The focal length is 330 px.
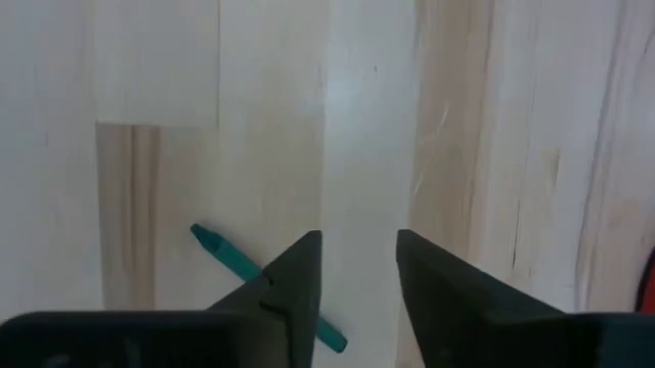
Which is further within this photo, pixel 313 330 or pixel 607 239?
pixel 607 239

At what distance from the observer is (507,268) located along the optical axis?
0.593 feet

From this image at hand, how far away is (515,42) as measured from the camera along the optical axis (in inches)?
6.38

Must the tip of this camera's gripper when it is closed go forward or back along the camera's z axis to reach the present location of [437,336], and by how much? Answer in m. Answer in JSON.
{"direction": "back", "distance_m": 0.033}

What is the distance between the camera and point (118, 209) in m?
0.130

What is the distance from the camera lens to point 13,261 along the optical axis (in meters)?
0.123

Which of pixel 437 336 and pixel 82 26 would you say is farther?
pixel 82 26

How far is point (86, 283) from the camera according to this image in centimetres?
13.0

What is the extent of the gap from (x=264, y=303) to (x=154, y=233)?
9.4 centimetres

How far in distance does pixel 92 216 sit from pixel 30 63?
58mm

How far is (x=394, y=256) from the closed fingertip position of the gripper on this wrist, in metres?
0.059

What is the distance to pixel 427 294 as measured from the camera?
81 millimetres

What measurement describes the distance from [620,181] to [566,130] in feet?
0.174

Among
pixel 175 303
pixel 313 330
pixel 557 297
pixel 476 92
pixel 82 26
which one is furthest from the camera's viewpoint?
pixel 557 297

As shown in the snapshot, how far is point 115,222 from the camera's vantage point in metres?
0.130

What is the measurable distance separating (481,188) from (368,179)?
6.2cm

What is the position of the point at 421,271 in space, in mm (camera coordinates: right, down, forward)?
(23, 21, 84)

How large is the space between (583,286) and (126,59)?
26.3cm

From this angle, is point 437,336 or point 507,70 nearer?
point 437,336

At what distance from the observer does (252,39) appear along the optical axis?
0.435 feet

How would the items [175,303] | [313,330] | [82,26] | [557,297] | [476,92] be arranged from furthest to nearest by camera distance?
[557,297], [476,92], [175,303], [82,26], [313,330]

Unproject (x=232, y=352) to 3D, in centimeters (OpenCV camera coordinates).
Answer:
(-1.0, 1.8, 3.6)

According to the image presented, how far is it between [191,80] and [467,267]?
11.7 cm

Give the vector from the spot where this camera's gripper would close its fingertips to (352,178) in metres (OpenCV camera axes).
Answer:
(0.000, -0.022, 0.042)

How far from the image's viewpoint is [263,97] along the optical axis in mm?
137

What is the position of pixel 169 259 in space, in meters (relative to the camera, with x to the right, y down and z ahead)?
(-0.066, 0.030, 0.137)

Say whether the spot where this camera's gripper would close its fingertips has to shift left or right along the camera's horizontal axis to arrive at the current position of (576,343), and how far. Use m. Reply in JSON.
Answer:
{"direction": "right", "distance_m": 0.019}
